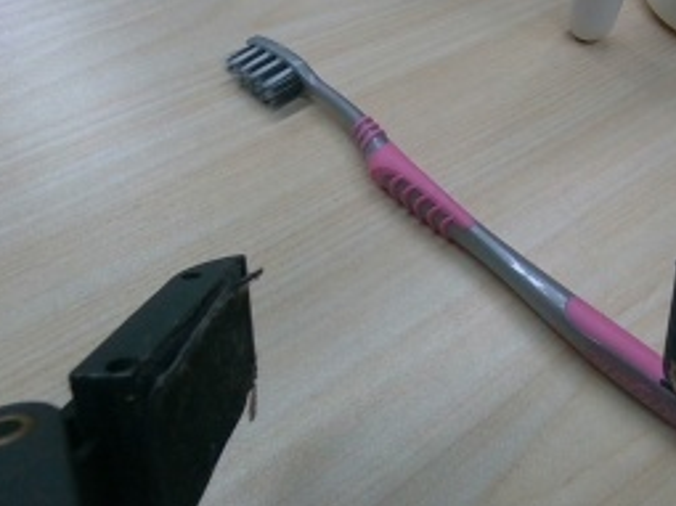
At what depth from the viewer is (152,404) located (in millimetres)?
66

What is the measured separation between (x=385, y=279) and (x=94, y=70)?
12.8cm

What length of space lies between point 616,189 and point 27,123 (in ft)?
0.594

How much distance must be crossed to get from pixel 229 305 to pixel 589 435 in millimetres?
87

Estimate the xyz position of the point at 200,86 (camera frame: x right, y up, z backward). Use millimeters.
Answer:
(-45, 56, -197)

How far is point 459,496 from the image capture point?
4.61 inches

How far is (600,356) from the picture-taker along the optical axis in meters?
0.127

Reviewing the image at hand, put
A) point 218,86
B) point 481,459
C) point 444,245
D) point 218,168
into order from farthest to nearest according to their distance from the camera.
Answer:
point 218,86, point 218,168, point 444,245, point 481,459

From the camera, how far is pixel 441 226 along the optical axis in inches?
6.05

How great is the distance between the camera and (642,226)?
0.155 meters

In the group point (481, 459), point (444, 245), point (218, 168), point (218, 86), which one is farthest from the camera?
point (218, 86)

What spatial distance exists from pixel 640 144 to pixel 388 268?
0.313ft

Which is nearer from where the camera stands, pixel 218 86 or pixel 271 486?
pixel 271 486

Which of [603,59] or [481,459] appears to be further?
[603,59]

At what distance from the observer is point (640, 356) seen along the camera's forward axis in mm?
123

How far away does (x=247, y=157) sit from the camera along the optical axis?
0.178 metres

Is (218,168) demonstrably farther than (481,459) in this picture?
Yes

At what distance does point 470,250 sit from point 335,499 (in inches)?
2.75

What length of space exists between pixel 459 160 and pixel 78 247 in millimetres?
109

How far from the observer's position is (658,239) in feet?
0.500

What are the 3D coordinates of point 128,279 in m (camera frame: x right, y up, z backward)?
(-0.052, -0.007, -0.154)

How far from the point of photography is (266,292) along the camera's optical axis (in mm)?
149

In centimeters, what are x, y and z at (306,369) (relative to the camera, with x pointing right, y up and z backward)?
(-0.7, -2.7, -13.6)
